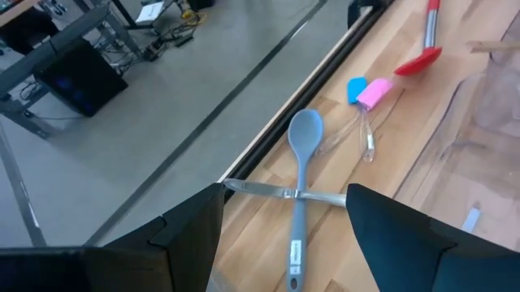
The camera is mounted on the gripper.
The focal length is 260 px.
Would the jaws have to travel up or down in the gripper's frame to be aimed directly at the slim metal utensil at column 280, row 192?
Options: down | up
down
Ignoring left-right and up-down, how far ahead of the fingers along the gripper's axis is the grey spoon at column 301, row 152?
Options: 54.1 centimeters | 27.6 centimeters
27.6 centimeters
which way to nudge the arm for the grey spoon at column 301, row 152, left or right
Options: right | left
right
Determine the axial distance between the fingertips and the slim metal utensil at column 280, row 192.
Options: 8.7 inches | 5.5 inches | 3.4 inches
8.7 inches
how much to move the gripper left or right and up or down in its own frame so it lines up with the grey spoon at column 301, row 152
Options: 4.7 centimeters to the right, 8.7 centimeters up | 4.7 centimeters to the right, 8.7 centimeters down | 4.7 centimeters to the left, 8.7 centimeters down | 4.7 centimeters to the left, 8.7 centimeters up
4.7 centimeters to the right, 8.7 centimeters down
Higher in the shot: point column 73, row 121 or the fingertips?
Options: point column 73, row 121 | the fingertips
point column 73, row 121
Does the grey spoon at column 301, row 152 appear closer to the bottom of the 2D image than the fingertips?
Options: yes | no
no
